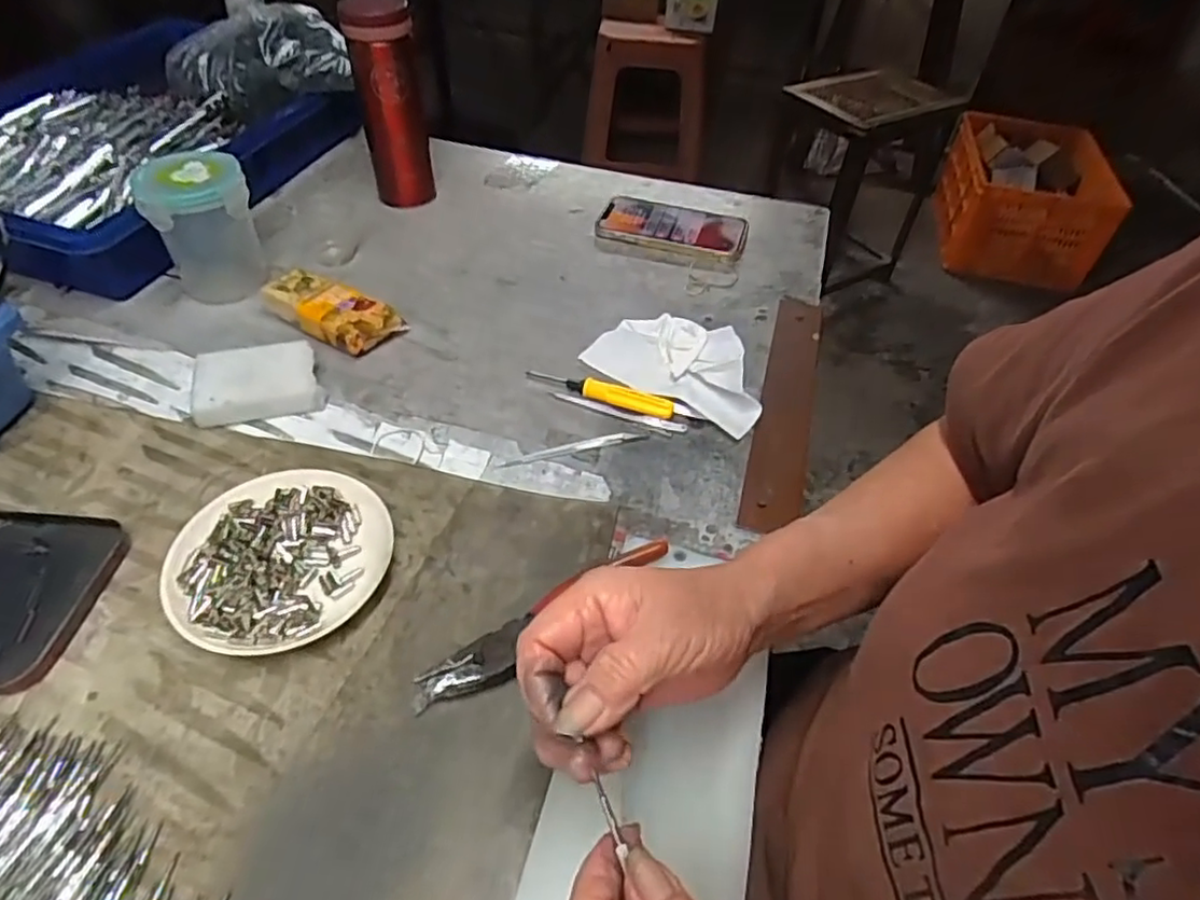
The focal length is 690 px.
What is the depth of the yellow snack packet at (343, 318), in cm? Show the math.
Edges: (268, 281), (388, 339)
Physical size across the line of sight ≈ 10.9 cm
Apparent size = √((388 − 268)² + (339 − 281)²) = 133 px
Depth = focal length × physical size / apparent size = 690 × 10.9 / 133 = 56.5 cm
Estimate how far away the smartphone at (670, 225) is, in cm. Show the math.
Edges: (601, 214), (745, 241)
Physical size across the line of sight ≈ 15.2 cm
Apparent size = √((745 − 601)² + (241 − 214)²) = 147 px
Depth = focal length × physical size / apparent size = 690 × 15.2 / 147 = 71.3 cm
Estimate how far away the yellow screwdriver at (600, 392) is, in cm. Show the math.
Edges: (527, 371), (675, 414)
Physical size across the line of sight ≈ 11.7 cm
Apparent size = √((675 − 527)² + (414 − 371)²) = 154 px
Depth = focal length × physical size / apparent size = 690 × 11.7 / 154 = 52.4 cm
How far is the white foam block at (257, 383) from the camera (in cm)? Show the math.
Edges: (190, 413), (325, 393)
Physical size across the line of sight ≈ 10.0 cm
Apparent size = √((325 − 190)² + (413 − 393)²) = 136 px
Depth = focal length × physical size / apparent size = 690 × 10.0 / 136 = 50.7 cm
